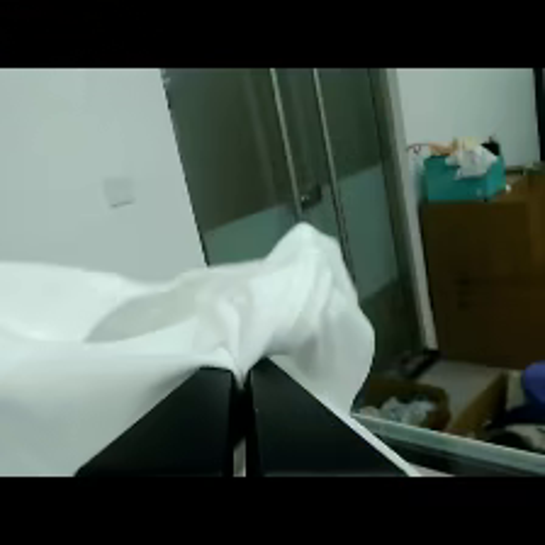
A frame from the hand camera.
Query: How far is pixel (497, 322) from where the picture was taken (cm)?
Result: about 235.3 centimetres
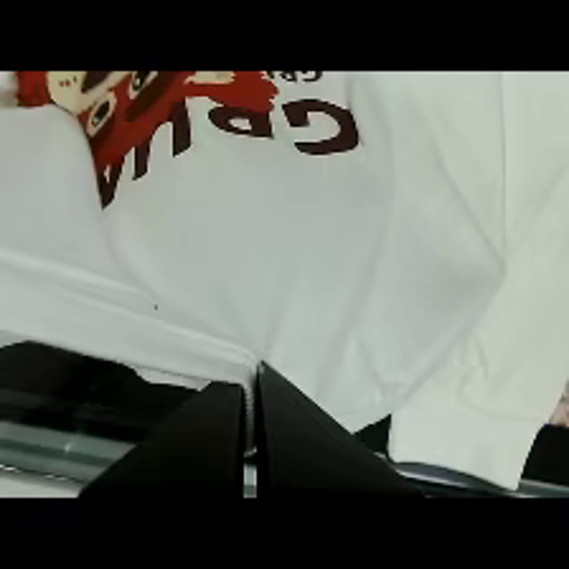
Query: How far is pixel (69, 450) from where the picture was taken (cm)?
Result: about 46.4 centimetres
